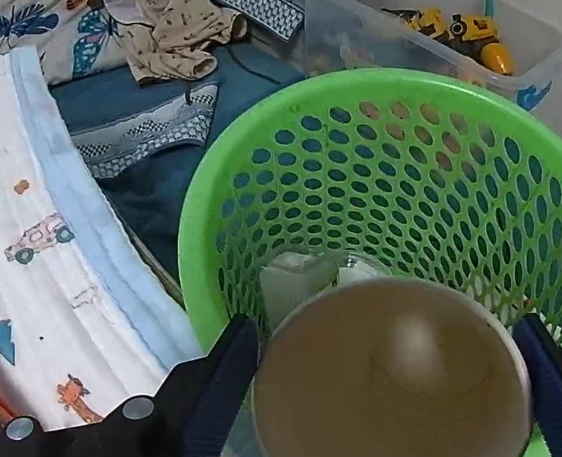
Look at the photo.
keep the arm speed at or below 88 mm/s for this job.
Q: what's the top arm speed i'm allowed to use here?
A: the arm speed limit is 88 mm/s.
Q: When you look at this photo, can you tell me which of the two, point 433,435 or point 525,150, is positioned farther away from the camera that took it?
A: Point 525,150.
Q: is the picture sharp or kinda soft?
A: a bit soft and grainy
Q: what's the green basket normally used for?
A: it's normally used for holding laundry or other household stuff.
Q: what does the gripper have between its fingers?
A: it looks like it's holding a smooth, rounded tan-brown object.
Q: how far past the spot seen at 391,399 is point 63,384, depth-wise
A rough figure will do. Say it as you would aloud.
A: Eighty-two millimetres.
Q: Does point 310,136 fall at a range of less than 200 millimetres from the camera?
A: No.
